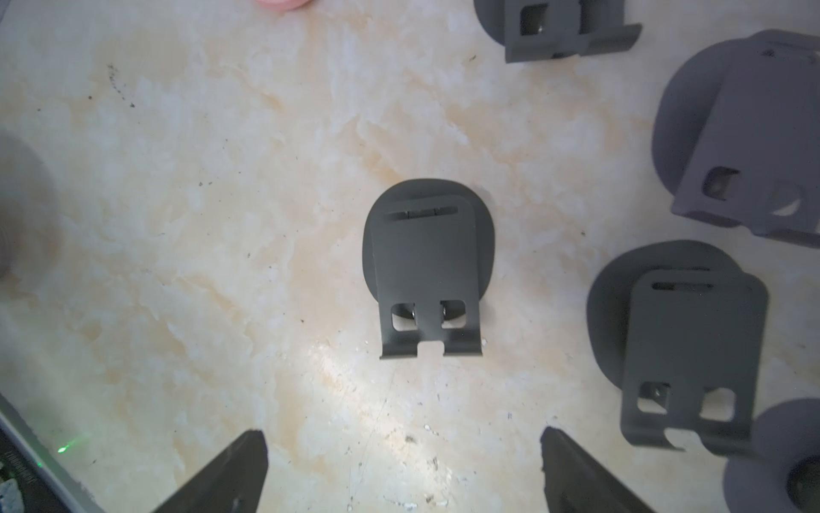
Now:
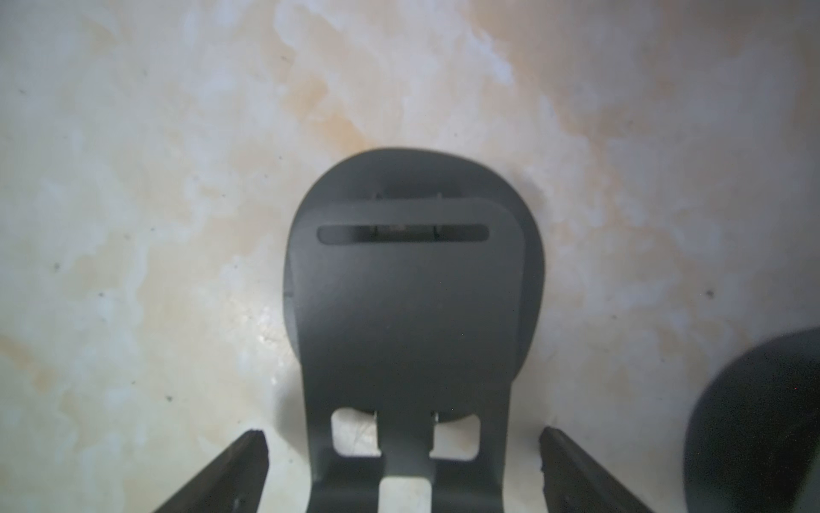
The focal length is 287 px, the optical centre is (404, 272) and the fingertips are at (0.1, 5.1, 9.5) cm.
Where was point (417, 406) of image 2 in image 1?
[433, 297]
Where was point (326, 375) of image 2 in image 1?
[387, 286]
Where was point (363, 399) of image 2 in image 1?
[406, 297]
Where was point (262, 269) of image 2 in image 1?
[351, 245]
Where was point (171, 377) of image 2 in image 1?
[304, 309]
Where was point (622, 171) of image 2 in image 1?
[527, 177]
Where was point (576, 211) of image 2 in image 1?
[507, 199]
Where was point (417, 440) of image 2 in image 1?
[435, 317]
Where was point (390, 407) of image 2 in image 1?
[419, 300]
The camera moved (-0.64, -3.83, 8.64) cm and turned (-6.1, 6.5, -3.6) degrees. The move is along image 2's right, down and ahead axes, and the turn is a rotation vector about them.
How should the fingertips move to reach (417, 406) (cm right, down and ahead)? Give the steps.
In image 1: (433, 297)
Lens distortion: small
Without the rotation = (433, 297) rotated by (6.1, -6.5, 3.6) degrees = (400, 267)
Disparity in y = 267 − 406 = -139 px
Pixels from centre = 267 − 272 = -5 px
Depth = (focal length × move down − pixels from centre × move ahead) / disparity = (287 × (-3.83) − (-5) × 8.64) / (-139) = (-1099.21 − (-43.2)) / (-139) = -1056.01 / (-139) = 7.6 cm
Right of the camera ≈ 0.4 cm
Down from the camera ≈ 3.3 cm
Offset = (right, down, depth) − fingertips = (0.4, 3.3, 7.6) − (0.1, 5.1, 9.5) = (0.3, -1.8, -1.9) cm
Between the fingers? no
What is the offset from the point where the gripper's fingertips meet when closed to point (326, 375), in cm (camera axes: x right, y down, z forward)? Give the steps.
In image 1: (387, 286)
Lens distortion: small
Without the rotation = (387, 286) rotated by (6.1, -6.5, 3.6) degrees = (354, 253)
Disparity in y = 253 − 375 = -122 px
Pixels from centre = 253 − 272 = -19 px
Depth = (focal length × move down − pixels from centre × move ahead) / disparity = (287 × (-3.83) − (-19) × 8.64) / (-122) = (-1099.21 − (-164.16)) / (-122) = -935.05 / (-122) = 7.7 cm
Right of the camera ≈ -2.1 cm
Down from the camera ≈ 2.6 cm
Offset = (right, down, depth) − fingertips = (-2.1, 2.6, 7.7) − (0.1, 5.1, 9.5) = (-2.2, -2.5, -1.8) cm
Between the fingers? no
